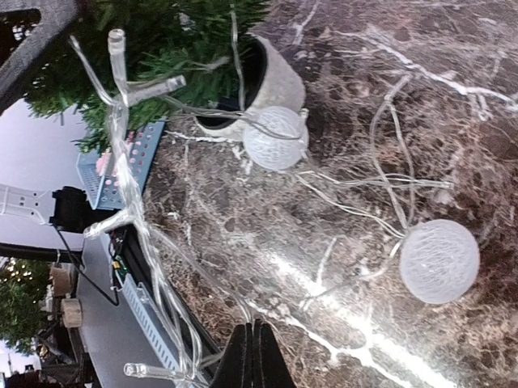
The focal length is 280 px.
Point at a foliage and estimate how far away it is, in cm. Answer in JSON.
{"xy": [173, 35], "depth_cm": 13.7}
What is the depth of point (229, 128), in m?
0.226
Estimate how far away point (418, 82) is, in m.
0.181
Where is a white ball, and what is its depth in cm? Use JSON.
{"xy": [273, 153], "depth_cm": 20.6}
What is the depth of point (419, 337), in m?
0.153
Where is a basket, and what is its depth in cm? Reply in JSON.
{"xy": [101, 189], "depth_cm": 39.9}
